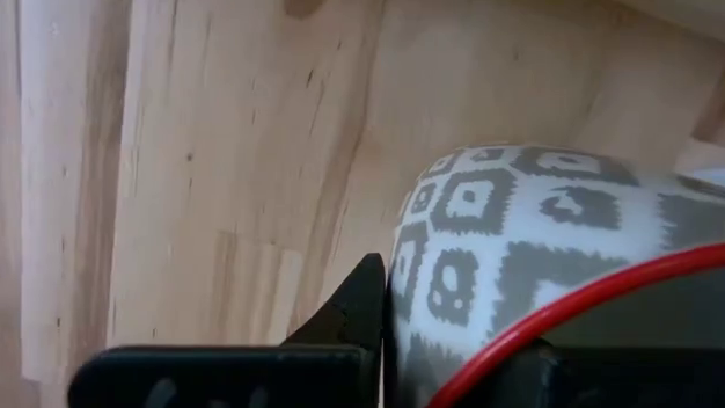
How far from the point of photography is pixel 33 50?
5.84 inches

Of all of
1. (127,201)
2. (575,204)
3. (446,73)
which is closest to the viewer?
(575,204)

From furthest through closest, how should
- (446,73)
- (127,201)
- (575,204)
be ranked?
1. (127,201)
2. (446,73)
3. (575,204)

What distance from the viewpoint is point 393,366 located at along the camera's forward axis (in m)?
0.070

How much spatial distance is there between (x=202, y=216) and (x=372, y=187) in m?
0.075

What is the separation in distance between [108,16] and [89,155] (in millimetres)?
57

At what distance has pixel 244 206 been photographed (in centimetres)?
16.0

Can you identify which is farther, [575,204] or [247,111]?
[247,111]

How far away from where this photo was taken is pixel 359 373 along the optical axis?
1.37 inches

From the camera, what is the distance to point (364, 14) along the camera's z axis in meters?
0.137

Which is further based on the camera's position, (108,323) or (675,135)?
(108,323)

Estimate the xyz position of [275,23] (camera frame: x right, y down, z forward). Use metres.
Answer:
(-0.033, -0.067, 0.140)

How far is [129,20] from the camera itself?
0.143 meters

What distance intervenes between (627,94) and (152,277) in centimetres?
21.3

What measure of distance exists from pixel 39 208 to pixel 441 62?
0.608 feet

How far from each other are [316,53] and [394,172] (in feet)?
0.177

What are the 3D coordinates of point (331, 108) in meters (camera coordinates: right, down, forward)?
(-0.012, -0.037, 0.147)

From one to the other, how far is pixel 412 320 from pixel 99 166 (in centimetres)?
15.8

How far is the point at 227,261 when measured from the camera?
0.552 feet

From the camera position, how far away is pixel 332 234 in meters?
0.161

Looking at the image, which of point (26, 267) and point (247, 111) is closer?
point (247, 111)

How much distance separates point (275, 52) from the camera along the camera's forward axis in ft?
0.467

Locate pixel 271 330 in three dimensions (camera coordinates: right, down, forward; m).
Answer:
(-0.043, 0.060, 0.176)
